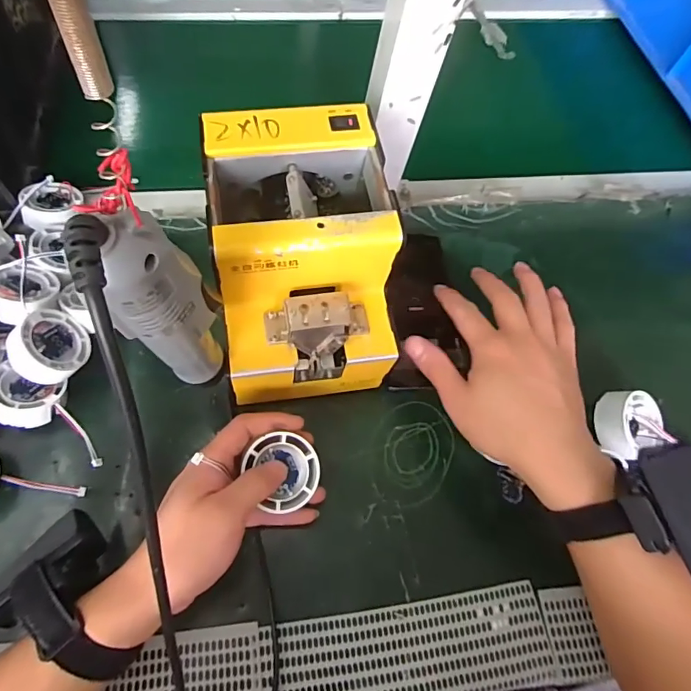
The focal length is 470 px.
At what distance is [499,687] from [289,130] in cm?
41.1

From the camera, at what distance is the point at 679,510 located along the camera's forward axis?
280 millimetres

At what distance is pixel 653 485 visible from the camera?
28.7cm

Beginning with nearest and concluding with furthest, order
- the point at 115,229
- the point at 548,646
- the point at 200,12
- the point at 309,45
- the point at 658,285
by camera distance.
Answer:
1. the point at 115,229
2. the point at 548,646
3. the point at 658,285
4. the point at 200,12
5. the point at 309,45

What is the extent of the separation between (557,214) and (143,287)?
0.46m

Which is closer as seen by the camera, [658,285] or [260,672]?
[260,672]

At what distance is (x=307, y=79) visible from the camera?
1088 mm

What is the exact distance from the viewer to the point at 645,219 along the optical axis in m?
0.52

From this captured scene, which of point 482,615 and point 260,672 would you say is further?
point 482,615

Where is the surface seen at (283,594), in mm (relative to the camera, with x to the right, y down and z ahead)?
(-46, 177, 343)

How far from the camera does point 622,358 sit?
470 millimetres

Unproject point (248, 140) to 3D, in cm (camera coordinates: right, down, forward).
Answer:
(-6.9, -14.5, 31.9)

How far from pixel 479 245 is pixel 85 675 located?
1.523 ft

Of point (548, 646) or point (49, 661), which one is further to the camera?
point (548, 646)

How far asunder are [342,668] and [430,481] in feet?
0.47

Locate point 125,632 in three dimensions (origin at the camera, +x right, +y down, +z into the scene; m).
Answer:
(-0.130, 0.167, 0.272)

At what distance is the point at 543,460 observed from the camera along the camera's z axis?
1.056 feet

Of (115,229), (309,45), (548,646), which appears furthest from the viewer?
(309,45)

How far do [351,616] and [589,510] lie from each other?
17.4cm

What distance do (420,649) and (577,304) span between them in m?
0.34

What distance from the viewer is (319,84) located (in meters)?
1.10

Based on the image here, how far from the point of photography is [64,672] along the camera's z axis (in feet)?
0.83

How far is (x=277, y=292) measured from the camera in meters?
0.34
